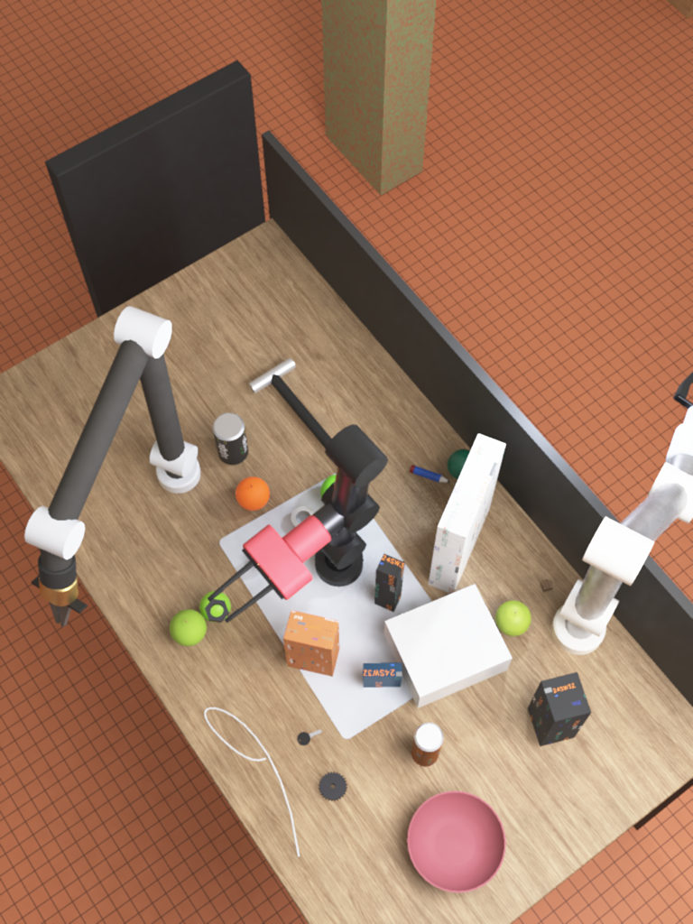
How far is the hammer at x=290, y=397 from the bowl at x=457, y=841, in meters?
Around 0.99 metres
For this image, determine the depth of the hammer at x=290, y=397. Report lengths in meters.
Around 2.66 metres
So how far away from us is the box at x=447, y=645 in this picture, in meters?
Around 2.35 metres
